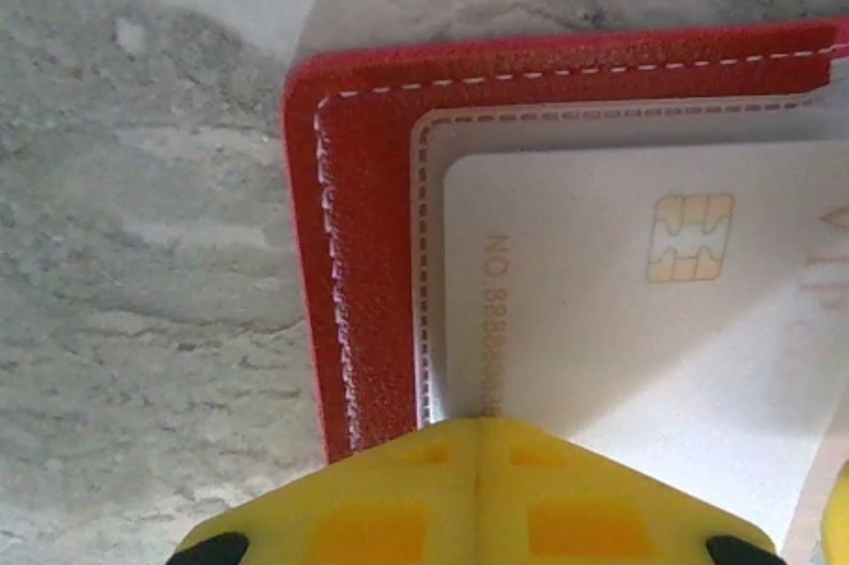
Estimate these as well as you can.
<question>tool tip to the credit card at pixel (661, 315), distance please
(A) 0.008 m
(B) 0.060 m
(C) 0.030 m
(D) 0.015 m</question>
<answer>C</answer>
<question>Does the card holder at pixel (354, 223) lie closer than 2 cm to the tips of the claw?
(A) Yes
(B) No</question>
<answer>B</answer>
